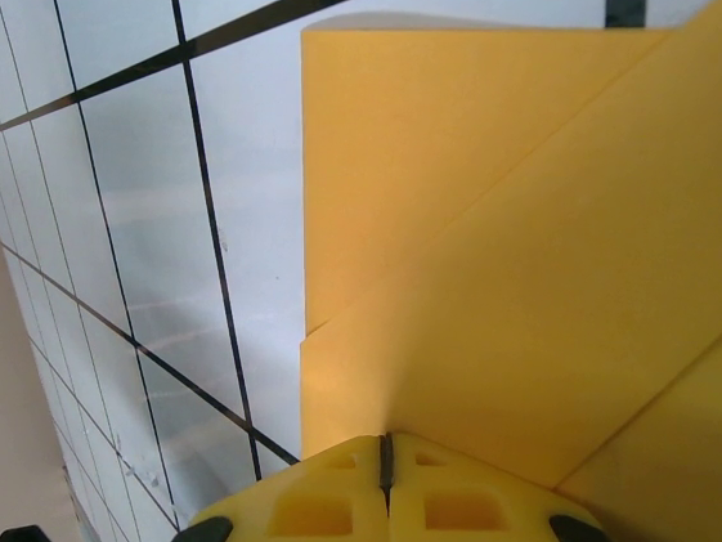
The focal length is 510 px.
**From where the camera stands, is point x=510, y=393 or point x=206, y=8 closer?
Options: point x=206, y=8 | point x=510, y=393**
point x=510, y=393

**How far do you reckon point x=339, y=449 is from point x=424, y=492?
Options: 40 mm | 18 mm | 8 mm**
18 mm

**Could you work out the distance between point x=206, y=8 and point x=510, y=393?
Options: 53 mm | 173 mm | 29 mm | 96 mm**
96 mm

